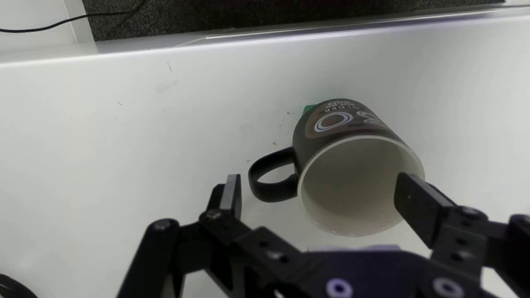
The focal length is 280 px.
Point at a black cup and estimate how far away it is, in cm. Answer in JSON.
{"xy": [348, 154], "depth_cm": 28.2}
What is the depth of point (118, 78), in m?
0.316
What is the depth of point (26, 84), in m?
0.325
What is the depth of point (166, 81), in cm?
31.5
